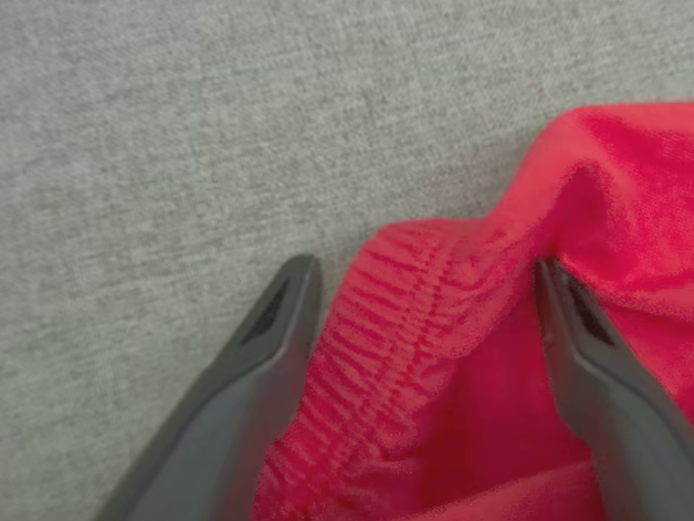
I need to know which is nearer the camera, the point at (269, 373) or the point at (262, 166).
the point at (269, 373)
What's the depth of the point at (483, 262) in this frame? A rough figure will do.
around 9 centimetres
Between the point at (347, 495) and the point at (693, 367), how far is it? A rough figure will do.
around 7 centimetres
